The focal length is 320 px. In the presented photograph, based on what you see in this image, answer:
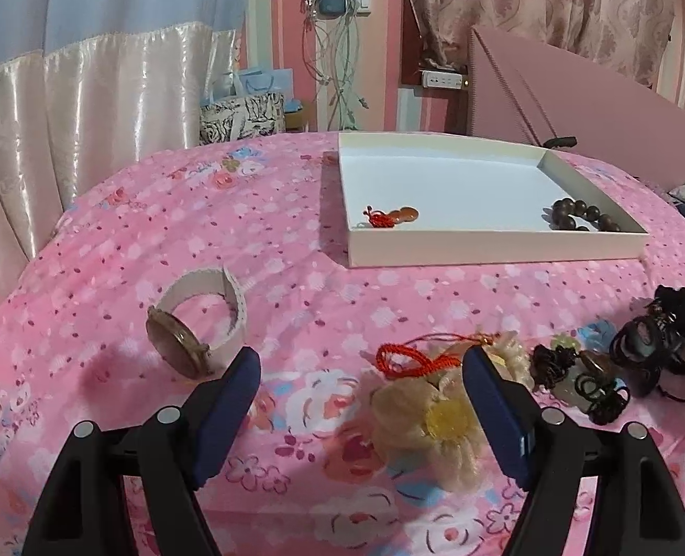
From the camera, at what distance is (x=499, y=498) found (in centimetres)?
11.0

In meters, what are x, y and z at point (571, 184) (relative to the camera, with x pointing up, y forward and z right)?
(0.129, 0.355, 0.318)

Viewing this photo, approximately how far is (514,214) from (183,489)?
353 mm

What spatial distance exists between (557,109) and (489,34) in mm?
389

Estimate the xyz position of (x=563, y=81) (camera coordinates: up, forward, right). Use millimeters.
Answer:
(749, 846, 831)

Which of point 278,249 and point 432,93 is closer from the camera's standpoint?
point 278,249

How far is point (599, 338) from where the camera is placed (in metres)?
0.176

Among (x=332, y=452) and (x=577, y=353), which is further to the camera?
(x=577, y=353)

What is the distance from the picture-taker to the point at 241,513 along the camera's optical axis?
0.110m

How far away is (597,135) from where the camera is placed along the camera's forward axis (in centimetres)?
93.8

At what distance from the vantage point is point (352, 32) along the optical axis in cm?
85.6

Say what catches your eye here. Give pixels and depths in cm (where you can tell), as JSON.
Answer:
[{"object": "dark bead bracelet", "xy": [583, 212]}, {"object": "white tray", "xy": [496, 251], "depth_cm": 23.5}, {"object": "pink headboard panel", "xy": [596, 107], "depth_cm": 88.2}, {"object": "small red-corded charm", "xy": [387, 220]}, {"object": "beige-strap watch", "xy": [198, 327]}, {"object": "cream curtain", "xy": [72, 144]}]

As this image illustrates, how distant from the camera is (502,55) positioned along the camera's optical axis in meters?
0.817

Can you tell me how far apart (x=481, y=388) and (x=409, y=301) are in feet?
0.405

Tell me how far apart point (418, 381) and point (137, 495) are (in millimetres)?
154

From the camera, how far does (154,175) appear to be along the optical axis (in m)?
0.380

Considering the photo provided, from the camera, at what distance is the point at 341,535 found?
105 millimetres

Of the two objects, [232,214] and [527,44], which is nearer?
[232,214]
